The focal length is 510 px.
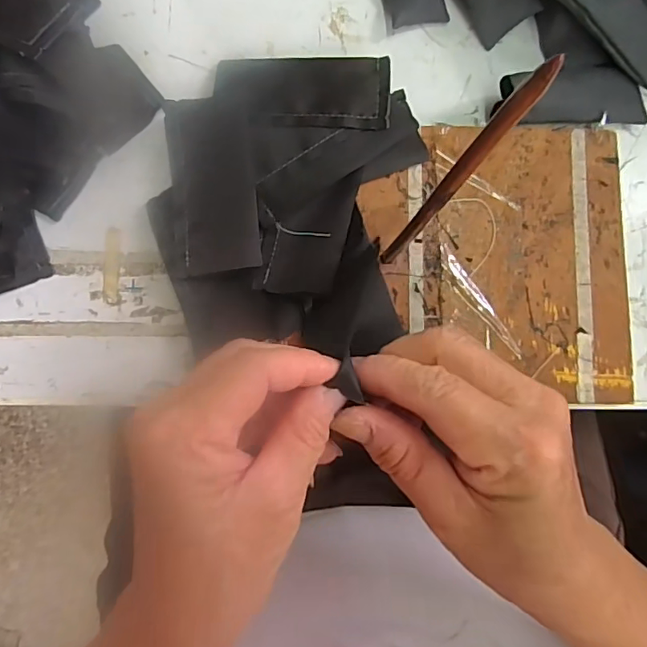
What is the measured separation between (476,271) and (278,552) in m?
0.214

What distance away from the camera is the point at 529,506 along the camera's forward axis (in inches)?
7.00

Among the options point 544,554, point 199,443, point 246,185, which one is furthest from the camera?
point 246,185

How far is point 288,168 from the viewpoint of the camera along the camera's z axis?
1.002ft

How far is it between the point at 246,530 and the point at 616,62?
35.2 cm

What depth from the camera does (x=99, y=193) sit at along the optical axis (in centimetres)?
32.6

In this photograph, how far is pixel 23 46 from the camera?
0.267m

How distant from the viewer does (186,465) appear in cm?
16.2

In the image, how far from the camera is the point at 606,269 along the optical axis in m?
0.329

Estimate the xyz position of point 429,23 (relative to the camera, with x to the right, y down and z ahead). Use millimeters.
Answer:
(74, -213, 334)

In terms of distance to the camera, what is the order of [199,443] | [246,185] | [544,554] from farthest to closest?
1. [246,185]
2. [544,554]
3. [199,443]

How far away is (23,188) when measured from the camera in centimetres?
29.9

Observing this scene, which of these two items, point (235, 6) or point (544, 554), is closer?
point (544, 554)

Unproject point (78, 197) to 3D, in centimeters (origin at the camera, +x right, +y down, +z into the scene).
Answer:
(-16.4, -8.6, 32.4)

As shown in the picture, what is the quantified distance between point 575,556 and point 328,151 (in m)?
0.234

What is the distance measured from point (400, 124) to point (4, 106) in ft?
0.772

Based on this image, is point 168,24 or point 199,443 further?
point 168,24

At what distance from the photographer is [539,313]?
329mm

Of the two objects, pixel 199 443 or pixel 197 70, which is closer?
pixel 199 443

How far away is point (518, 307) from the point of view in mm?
328

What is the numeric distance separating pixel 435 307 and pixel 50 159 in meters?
0.259

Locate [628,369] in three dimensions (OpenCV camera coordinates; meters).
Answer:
(0.189, 0.025, 0.330)

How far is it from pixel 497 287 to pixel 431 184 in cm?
7.8
